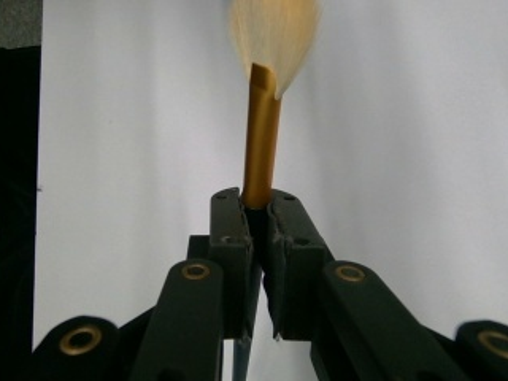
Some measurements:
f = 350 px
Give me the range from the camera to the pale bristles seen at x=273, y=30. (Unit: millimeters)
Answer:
81 mm
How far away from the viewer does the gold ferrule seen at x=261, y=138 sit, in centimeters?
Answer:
9.0 cm
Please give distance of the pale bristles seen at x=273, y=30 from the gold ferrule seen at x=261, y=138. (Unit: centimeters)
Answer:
2.6 cm
